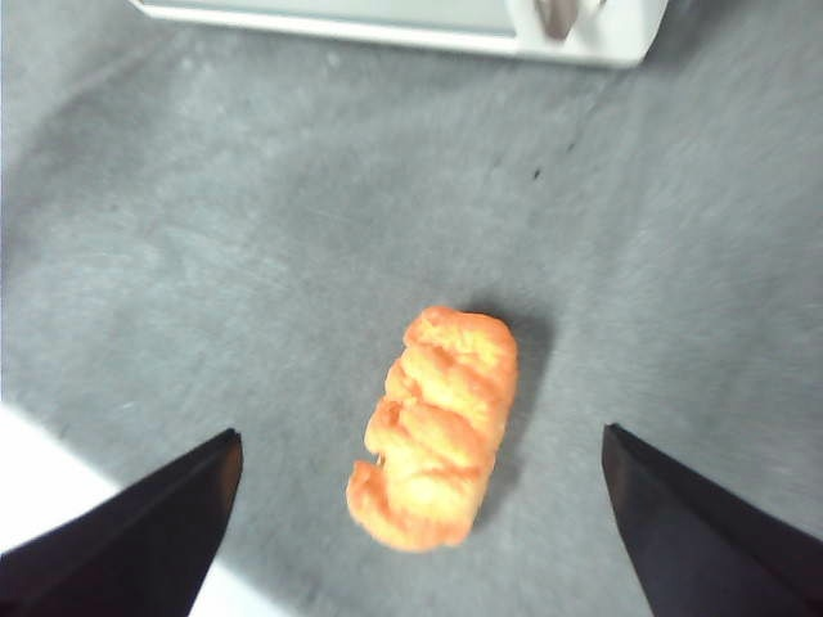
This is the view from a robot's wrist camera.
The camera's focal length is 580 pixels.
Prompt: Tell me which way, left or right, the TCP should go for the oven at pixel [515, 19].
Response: right

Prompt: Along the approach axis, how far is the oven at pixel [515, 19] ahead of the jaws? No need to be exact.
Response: 21 cm

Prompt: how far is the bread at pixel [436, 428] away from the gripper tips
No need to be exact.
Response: 13 cm

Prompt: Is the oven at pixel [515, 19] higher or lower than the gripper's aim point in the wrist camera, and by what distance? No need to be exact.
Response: 10 cm up

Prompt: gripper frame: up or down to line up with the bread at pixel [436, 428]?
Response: down

